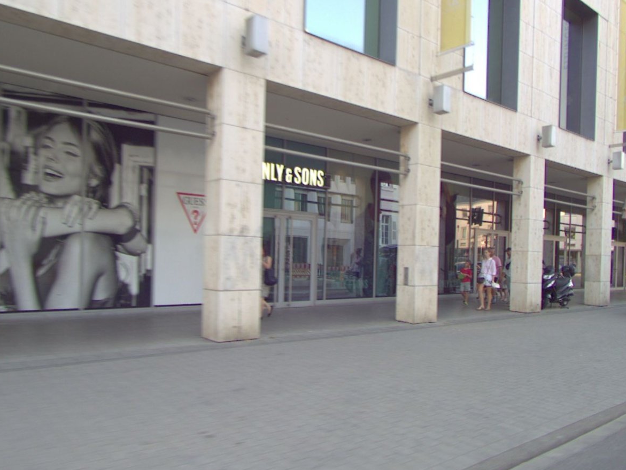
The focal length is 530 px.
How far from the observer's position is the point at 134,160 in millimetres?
10852

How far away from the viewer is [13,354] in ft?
21.6

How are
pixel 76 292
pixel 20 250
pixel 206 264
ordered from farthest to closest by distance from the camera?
pixel 76 292 → pixel 20 250 → pixel 206 264

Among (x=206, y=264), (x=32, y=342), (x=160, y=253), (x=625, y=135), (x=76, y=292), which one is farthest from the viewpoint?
(x=625, y=135)

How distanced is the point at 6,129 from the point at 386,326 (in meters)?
7.93

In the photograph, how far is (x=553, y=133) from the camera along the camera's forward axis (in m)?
15.0

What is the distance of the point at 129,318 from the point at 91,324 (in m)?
1.00

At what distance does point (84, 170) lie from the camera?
10110 mm

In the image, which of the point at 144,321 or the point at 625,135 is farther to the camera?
the point at 625,135

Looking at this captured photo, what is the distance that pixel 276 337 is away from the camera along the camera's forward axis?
351 inches

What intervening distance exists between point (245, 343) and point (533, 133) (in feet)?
35.6

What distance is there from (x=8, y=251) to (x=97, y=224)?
170 centimetres

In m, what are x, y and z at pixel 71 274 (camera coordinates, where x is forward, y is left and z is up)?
(9.95, 4.66, -0.73)

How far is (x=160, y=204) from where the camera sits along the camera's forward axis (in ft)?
36.7

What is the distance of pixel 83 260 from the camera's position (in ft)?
33.1

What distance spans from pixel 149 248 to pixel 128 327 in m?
2.35

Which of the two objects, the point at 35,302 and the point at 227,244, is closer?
the point at 227,244

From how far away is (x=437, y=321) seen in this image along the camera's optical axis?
38.5 feet

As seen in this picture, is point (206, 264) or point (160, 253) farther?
point (160, 253)

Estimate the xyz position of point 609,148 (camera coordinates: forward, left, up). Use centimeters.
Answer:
(1845, -978, 274)

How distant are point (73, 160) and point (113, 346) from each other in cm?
423

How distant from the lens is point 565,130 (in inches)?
642

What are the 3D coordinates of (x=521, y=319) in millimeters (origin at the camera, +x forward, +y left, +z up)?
(12879, -4919, -1945)
